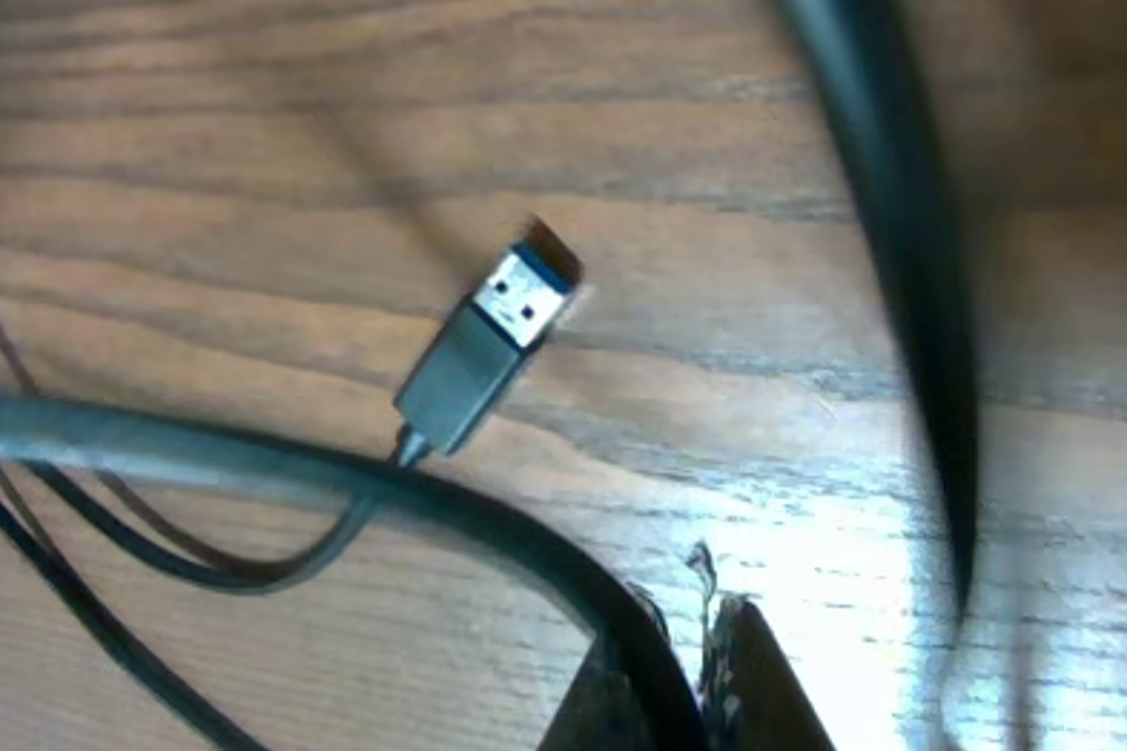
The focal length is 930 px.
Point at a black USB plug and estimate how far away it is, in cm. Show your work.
Location: (494, 331)
Endpoints: (447, 317), (517, 372)
Apparent span = sqrt((517 - 447)^2 + (372 - 317)^2) = 89 px
Real span: about 1.5 cm
Distance = focal length * real span / apparent span = 930 * 1.5 / 89 = 15.7 cm
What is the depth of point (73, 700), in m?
0.241
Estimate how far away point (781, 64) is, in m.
0.131
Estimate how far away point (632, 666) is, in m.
0.079
